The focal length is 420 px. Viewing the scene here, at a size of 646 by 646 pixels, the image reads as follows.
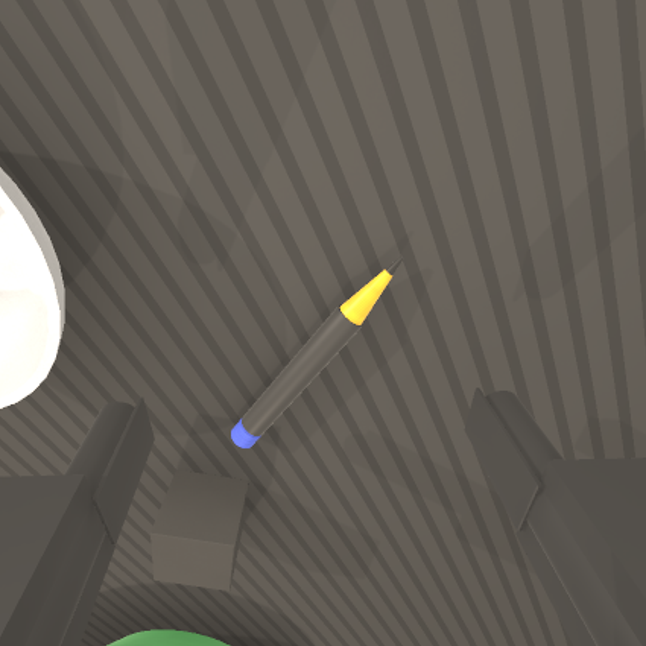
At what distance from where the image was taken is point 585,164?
0.366 ft

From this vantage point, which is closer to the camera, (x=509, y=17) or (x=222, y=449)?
(x=509, y=17)

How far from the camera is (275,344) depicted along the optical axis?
0.136 metres

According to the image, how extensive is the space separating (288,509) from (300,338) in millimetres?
86

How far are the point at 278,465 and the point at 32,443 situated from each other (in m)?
0.101

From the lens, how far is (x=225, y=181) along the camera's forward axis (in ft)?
0.371

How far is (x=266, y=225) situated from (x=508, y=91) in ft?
0.216

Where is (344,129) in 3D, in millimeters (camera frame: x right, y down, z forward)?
(5, -47, 108)

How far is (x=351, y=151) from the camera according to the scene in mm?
110

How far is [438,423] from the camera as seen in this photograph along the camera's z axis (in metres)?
0.150

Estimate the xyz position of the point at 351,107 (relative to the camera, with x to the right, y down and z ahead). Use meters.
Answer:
(0.007, -0.052, 0.106)

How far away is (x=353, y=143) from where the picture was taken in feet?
0.358

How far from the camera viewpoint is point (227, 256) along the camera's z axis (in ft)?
0.402

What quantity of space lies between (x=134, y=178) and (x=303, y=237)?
48 millimetres

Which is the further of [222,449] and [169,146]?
[222,449]

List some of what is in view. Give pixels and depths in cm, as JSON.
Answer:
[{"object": "pen", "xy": [310, 361], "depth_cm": 12.8}]

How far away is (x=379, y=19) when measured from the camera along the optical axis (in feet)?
0.322
